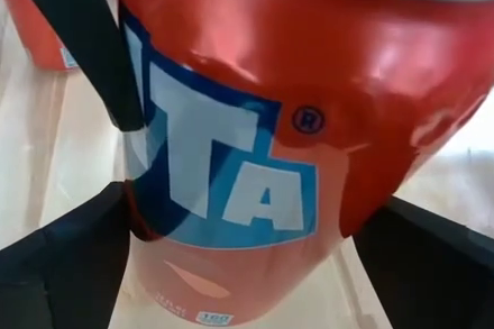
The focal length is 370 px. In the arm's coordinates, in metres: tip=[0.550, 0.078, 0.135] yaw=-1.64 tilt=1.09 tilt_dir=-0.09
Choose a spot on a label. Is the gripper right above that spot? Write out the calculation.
Label: pixel (226, 198)
Where the gripper would land: (224, 321)
Offset right in the picture: about -0.010 m
Offset up in the picture: about -0.020 m, ignoring height (the point only appears above the landing spot because of the viewpoint)
Picture right, in the arm's axes = (cos(yaw), sin(yaw)) = (cos(-1.64), sin(-1.64)) = (-0.069, -0.998)
Picture up, in the arm's axes = (-sin(yaw), cos(yaw)) = (0.998, -0.069)
Move = offset right * picture right + offset up * picture up = -0.010 * (-0.069, -0.998) + (-0.020) * (0.998, -0.069) = (-0.019, 0.011) m
New position = tip + move = (0.550, 0.078) + (-0.019, 0.011) = (0.531, 0.089) m
Distance to move = sqrt((-0.019)^2 + 0.011^2) = 0.022 m
Lined up (within 0.02 m)? 0.022 >= 0.02, so no
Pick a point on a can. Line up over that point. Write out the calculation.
Can: pixel (316, 46)
Where the gripper would land: (224, 321)
Offset right in the picture: about 0.002 m
Offset up in the picture: about -0.013 m, ignoring height (the point only appears above the landing spot because of the viewpoint)
Picture right, in the arm's axes = (cos(yaw), sin(yaw)) = (cos(-1.64), sin(-1.64)) = (-0.069, -0.998)
Picture up, in the arm's axes = (-sin(yaw), cos(yaw)) = (0.998, -0.069)
Move = offset right * picture right + offset up * picture up = 0.002 * (-0.069, -0.998) + (-0.013) * (0.998, -0.069) = (-0.013, -0.001) m
New position = tip + move = (0.550, 0.078) + (-0.013, -0.001) = (0.537, 0.077) m
Distance to move = sqrt((-0.013)^2 + (-0.001)^2) = 0.013 m
Already lined up (within 0.02 m)? 0.013 < 0.02, so yes
